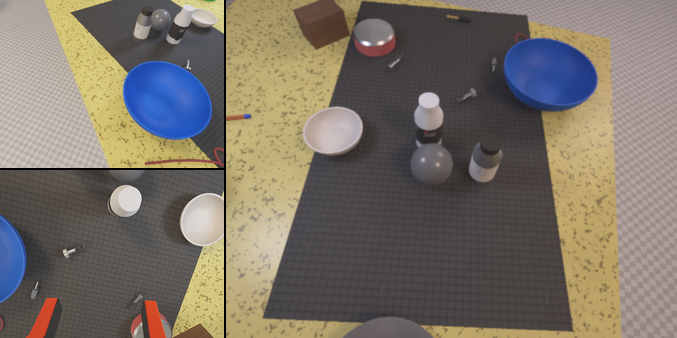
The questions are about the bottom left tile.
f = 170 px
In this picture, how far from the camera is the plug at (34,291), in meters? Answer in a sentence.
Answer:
The z-distance from the camera to the plug at (34,291) is 0.331 meters.
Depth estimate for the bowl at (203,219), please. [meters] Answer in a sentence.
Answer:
The camera sees the bowl at (203,219) at a depth of 0.332 meters.
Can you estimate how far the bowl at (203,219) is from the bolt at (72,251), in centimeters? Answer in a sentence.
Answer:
The estimated distance from the bowl at (203,219) to the bolt at (72,251) is 26.6 centimeters.
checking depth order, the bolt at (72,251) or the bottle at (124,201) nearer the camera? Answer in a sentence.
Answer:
Between the bottle at (124,201) and the bolt at (72,251), the nearer to the camera turns out to be the bottle.
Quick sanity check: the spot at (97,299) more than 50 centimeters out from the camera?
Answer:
No
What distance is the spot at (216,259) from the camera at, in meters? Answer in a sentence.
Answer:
The distance between the lens and the spot at (216,259) is 0.359 meters.
